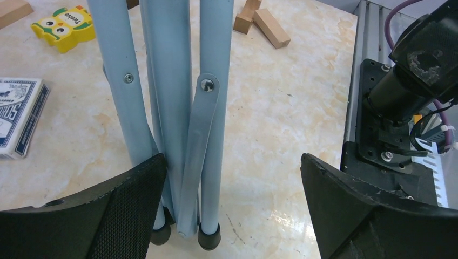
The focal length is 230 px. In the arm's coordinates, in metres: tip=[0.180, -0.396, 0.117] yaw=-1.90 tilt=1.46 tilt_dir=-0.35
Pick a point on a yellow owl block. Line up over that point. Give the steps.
Yellow owl block: at (66, 29)
Going straight down, the gripper lands at: (217, 205)
Error right in the picture ≈ -0.206 m
Error up in the picture ≈ 0.205 m
Picture right, in the arm's axes = (cos(yaw), sin(yaw)) = (cos(-1.90), sin(-1.90)) = (-0.323, -0.946)
Picture up, in the arm's axes = (-sin(yaw), cos(yaw)) = (0.946, -0.323)
Move = error right * picture right + error up * picture up = -0.206 * (-0.323, -0.946) + 0.205 * (0.946, -0.323) = (0.260, 0.129) m
Target = tip + move = (0.180, -0.396) + (0.260, 0.129) = (0.440, -0.267) m
Distance to move = sqrt(0.260^2 + 0.129^2) = 0.290 m
Lined up to begin with (within 0.02 m)? 0.290 >= 0.02, so no
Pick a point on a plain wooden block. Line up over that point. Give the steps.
Plain wooden block: at (278, 38)
Going straight down, the gripper lands at: (217, 205)
Error right in the picture ≈ 0.086 m
Error up in the picture ≈ 0.260 m
Picture right, in the arm's axes = (cos(yaw), sin(yaw)) = (cos(-1.90), sin(-1.90)) = (-0.323, -0.946)
Picture up, in the arm's axes = (-sin(yaw), cos(yaw)) = (0.946, -0.323)
Move = error right * picture right + error up * picture up = 0.086 * (-0.323, -0.946) + 0.260 * (0.946, -0.323) = (0.218, -0.165) m
Target = tip + move = (0.180, -0.396) + (0.218, -0.165) = (0.398, -0.561) m
Distance to move = sqrt(0.218^2 + (-0.165)^2) = 0.273 m
Lined up to begin with (within 0.02 m)? 0.273 >= 0.02, so no
